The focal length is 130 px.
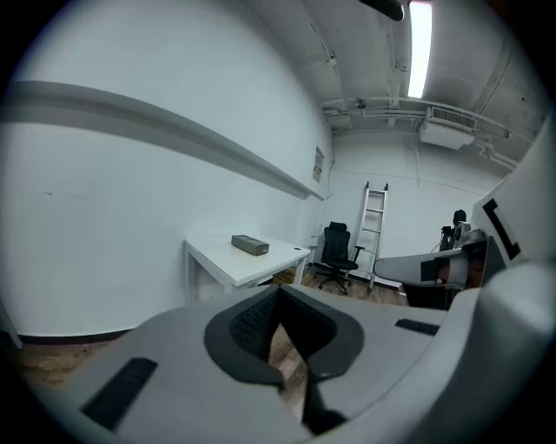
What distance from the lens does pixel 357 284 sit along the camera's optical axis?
2167 millimetres

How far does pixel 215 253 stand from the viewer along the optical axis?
696mm

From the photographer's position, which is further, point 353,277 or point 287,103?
point 353,277

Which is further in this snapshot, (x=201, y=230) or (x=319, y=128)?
(x=319, y=128)

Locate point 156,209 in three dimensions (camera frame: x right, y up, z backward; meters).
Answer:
(-0.761, 0.071, -0.649)

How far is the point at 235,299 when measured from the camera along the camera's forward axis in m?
0.08

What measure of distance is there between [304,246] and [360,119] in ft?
9.45

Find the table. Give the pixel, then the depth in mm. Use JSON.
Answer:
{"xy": [228, 266], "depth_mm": 576}

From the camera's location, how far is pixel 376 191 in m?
2.08

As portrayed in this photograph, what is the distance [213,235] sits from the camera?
1.02 meters

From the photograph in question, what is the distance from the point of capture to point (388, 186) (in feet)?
6.67

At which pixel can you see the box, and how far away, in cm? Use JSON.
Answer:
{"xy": [250, 245], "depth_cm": 81.1}

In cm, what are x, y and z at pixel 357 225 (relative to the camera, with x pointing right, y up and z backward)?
(153.8, -8.5, -233.0)

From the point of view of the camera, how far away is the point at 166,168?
2.128 ft

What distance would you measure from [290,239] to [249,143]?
1568 mm

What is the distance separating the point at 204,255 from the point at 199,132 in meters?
0.80

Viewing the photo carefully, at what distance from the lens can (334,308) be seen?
0.07 m

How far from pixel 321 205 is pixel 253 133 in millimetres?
2154

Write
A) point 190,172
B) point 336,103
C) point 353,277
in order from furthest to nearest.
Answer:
point 353,277 > point 336,103 > point 190,172
